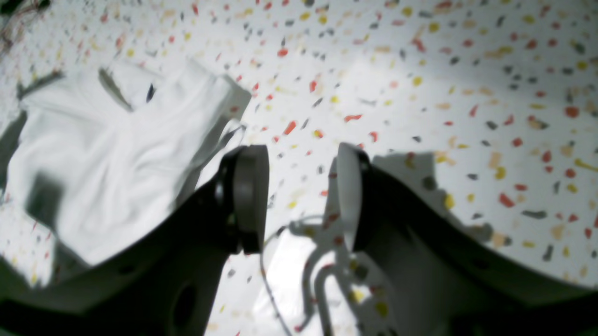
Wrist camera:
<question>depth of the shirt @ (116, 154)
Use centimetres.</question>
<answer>Depth: 31.4 cm.</answer>
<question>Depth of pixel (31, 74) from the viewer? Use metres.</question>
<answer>It's 0.375 m away.</answer>
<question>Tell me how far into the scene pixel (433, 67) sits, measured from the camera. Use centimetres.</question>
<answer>Maybe 27.0 cm.</answer>
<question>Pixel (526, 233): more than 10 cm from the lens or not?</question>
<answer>Yes</answer>
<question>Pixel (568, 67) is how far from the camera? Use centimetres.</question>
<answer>Roughly 24.2 cm from the viewpoint.</answer>
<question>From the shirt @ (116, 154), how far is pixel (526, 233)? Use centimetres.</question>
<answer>Somewhere around 44.2 cm.</answer>
